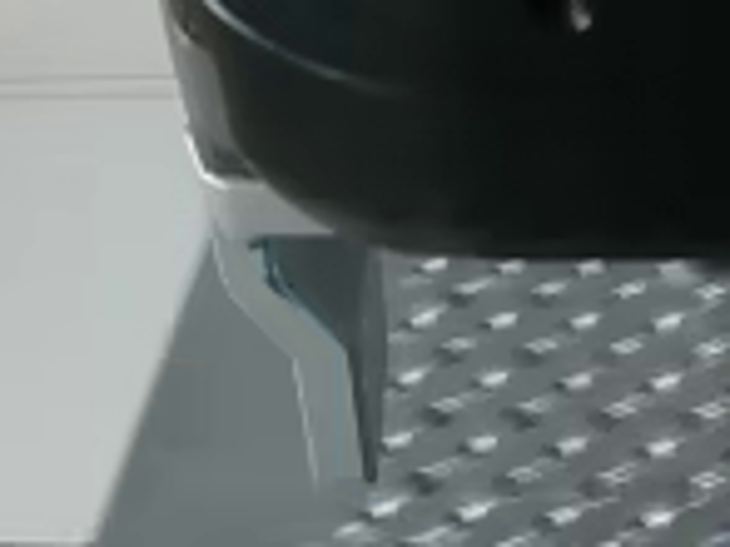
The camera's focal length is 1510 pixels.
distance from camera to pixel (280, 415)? 357 millimeters.
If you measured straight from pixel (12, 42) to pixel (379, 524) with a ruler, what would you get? About 1449 millimeters, straight-line.
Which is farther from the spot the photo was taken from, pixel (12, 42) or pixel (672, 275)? Pixel (12, 42), it's more distant.
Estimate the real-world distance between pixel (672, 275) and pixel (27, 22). 1400 millimeters
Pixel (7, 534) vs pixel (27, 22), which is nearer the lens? The closer one is pixel (7, 534).
